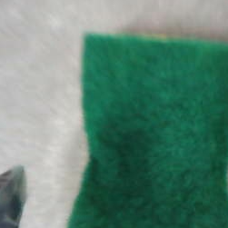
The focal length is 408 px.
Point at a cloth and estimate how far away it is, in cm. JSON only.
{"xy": [160, 185], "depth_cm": 16.1}
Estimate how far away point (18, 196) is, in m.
0.12
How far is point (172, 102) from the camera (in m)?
0.16
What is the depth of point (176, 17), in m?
0.20
